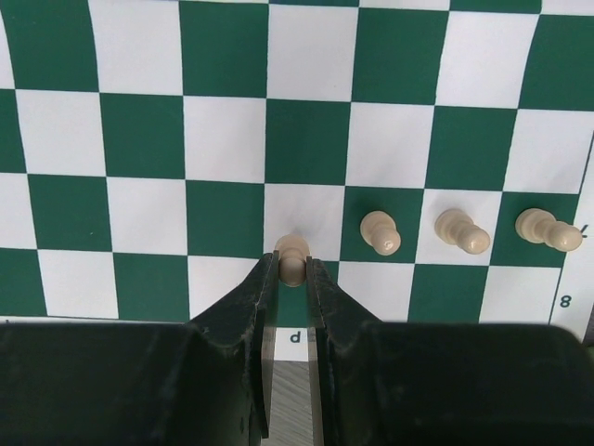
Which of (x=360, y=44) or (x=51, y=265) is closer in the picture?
(x=360, y=44)

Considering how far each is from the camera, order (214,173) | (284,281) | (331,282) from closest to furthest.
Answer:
(331,282) < (284,281) < (214,173)

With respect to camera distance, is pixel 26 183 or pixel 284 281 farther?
pixel 26 183

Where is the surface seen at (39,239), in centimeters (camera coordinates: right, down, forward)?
(-12.5, 0.8, 17.4)

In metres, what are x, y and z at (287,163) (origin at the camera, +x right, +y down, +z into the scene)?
(-0.005, -0.027, 0.164)

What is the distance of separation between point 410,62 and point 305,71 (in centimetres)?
4.5

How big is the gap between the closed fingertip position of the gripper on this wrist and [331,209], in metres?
0.04

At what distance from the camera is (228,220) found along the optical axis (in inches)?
6.75

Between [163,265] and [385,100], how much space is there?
5.07 inches

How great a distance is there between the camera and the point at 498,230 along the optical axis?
0.17m

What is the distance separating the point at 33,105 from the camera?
0.520ft

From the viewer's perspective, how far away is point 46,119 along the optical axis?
160mm

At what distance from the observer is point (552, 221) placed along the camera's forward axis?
0.506 feet

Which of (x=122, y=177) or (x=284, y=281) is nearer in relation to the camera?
(x=284, y=281)

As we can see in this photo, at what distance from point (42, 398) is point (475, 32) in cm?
18.0

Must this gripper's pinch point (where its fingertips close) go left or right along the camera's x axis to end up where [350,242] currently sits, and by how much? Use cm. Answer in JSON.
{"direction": "right", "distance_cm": 2.8}

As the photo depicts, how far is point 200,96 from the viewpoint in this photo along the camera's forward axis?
157mm

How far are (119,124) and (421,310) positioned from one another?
16.9 cm

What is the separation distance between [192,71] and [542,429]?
0.535 feet

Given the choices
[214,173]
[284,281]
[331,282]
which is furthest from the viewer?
[214,173]

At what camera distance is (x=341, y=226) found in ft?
0.56

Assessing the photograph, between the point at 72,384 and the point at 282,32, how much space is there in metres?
0.15

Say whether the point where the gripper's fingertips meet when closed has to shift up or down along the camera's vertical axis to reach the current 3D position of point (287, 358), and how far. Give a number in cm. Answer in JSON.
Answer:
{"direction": "down", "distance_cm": 5.3}

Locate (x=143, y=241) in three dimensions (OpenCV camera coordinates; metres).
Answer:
(-0.075, 0.009, 0.174)

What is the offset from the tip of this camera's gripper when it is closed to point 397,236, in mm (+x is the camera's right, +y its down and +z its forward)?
(43, -12, -1)

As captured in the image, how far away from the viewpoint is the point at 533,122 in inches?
6.29

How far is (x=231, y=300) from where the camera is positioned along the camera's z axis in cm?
9.6
